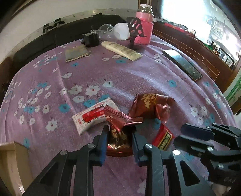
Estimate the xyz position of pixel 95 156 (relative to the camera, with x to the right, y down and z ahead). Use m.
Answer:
(-0.020, 0.045, 0.069)

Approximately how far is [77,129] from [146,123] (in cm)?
10.9

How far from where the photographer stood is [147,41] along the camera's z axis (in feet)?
0.99

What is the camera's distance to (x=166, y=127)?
0.12m

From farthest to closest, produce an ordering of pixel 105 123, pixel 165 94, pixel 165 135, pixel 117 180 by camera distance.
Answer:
pixel 165 94 > pixel 105 123 > pixel 165 135 > pixel 117 180

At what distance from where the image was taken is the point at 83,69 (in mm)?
209

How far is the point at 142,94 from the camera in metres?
0.16

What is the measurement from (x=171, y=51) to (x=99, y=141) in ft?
1.25

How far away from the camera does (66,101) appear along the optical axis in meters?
0.15

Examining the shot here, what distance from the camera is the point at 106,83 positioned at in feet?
0.60

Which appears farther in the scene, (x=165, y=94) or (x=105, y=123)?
(x=165, y=94)

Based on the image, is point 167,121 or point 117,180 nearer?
point 117,180

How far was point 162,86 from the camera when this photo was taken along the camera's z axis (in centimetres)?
18.2

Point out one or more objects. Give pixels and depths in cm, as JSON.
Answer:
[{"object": "white-and-red packet", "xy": [92, 115], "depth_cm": 13.2}, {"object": "booklet", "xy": [77, 52], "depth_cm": 26.4}, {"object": "dark red foil snack packet", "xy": [120, 128], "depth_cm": 10.2}, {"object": "crumpled brown-red bag", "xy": [152, 104], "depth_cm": 13.0}]

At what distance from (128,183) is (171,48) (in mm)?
454

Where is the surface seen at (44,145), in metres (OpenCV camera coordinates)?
(-0.127, 0.071, 0.107)

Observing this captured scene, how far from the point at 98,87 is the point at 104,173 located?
5.92 inches

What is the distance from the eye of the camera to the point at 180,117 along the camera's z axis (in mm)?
142
